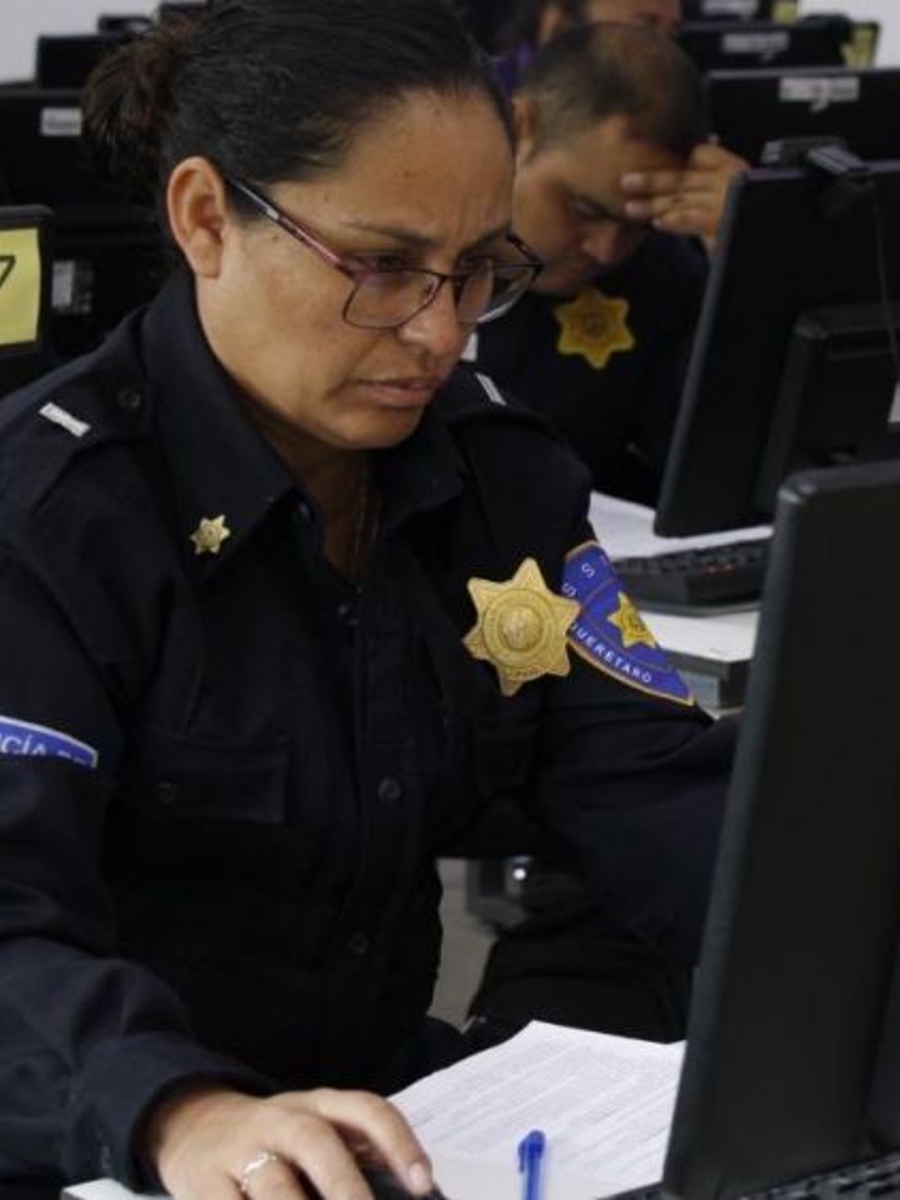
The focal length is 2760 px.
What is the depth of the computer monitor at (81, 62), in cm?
528.1
